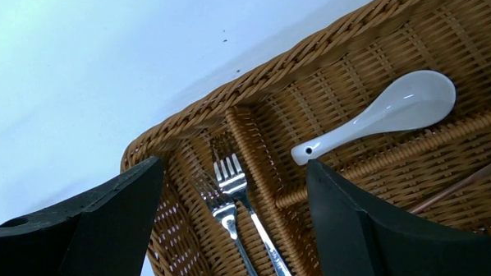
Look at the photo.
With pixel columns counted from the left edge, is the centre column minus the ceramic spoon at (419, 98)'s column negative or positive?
negative
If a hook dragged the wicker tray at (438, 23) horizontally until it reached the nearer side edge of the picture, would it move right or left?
right
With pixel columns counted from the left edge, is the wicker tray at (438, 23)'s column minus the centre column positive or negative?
positive
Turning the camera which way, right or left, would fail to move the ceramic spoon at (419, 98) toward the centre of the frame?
left
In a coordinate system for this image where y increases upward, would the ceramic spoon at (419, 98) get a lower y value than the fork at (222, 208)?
no
